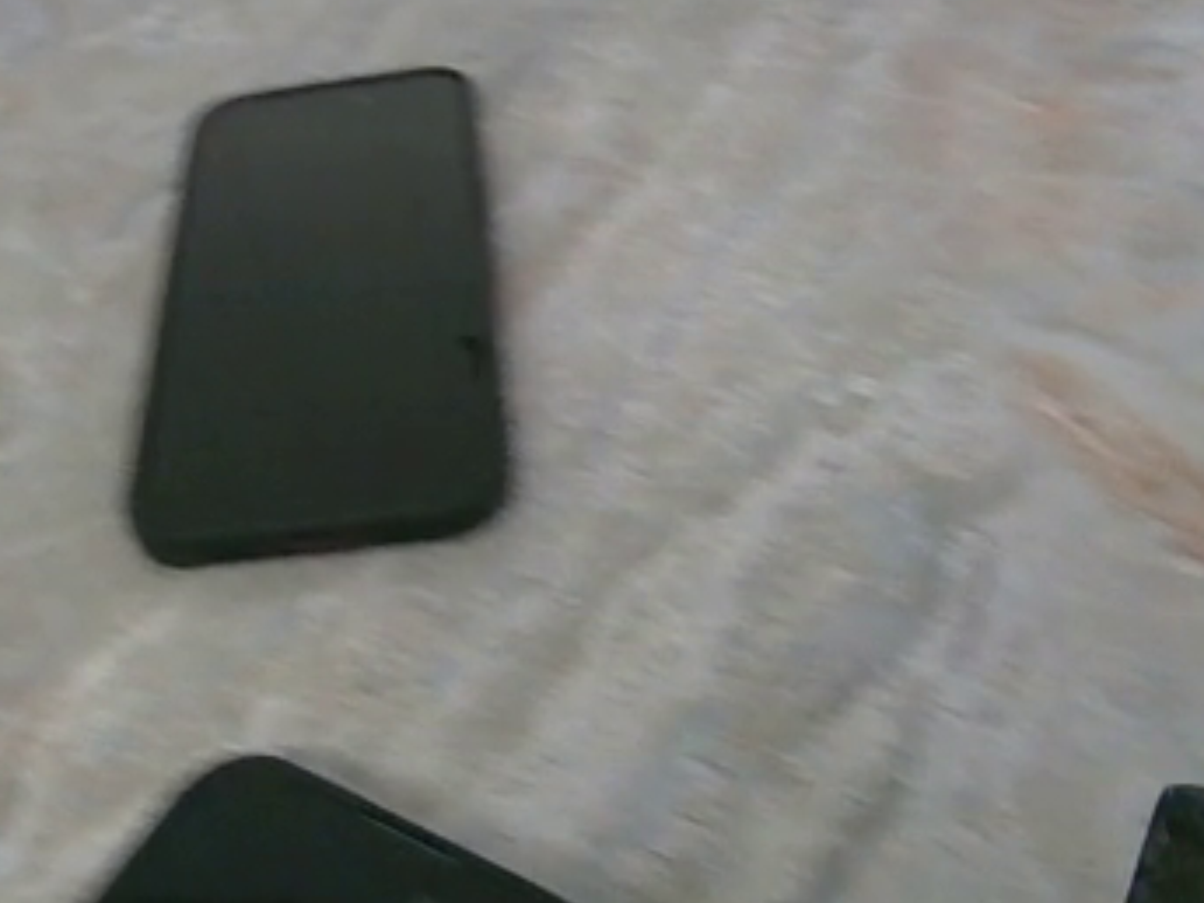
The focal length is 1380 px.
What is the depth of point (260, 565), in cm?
25.3
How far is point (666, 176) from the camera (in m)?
0.33
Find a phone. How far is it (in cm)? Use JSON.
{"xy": [327, 365], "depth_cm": 27.8}
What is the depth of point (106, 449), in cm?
28.2
